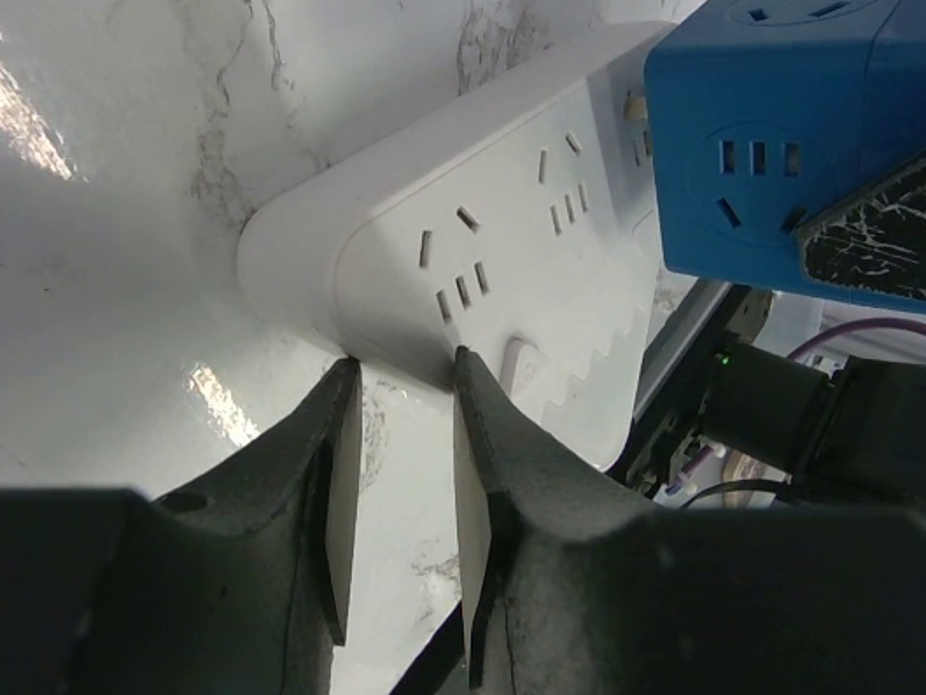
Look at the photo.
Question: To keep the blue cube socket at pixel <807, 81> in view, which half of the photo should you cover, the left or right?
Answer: Left

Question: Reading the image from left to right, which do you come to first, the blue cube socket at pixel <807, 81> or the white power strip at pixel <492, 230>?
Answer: The white power strip

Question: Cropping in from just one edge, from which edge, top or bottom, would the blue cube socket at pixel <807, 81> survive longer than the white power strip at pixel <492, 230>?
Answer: Bottom

